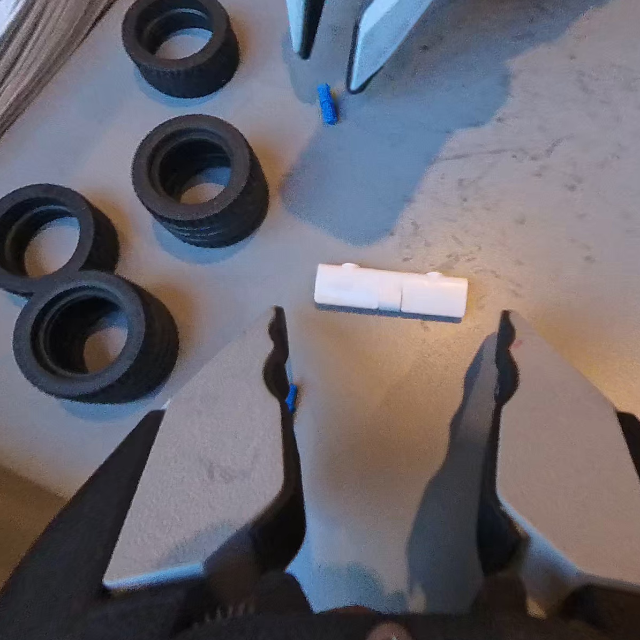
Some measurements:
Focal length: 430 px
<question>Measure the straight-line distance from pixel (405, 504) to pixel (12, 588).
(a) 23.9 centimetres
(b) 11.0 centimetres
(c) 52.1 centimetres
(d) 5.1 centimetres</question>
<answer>(b) 11.0 centimetres</answer>
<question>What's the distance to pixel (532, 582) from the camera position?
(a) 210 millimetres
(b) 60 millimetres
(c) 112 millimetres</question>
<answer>(b) 60 millimetres</answer>
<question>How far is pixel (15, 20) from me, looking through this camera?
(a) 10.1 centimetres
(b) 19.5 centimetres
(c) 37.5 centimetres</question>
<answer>(b) 19.5 centimetres</answer>
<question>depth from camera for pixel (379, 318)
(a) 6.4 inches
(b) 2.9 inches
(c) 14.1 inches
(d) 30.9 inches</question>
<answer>(a) 6.4 inches</answer>
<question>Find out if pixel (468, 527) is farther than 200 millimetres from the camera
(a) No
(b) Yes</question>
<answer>(a) No</answer>
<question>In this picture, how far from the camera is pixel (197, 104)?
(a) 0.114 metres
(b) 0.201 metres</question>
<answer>(b) 0.201 metres</answer>
